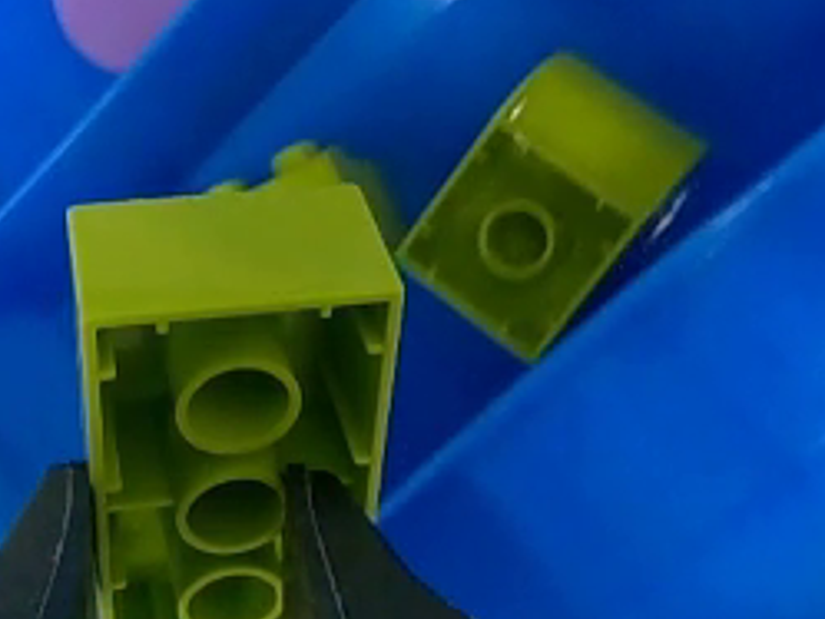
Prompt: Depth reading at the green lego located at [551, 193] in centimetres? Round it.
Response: 23

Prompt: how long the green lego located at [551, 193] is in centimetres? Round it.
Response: 5

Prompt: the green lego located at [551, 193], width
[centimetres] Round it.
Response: 3

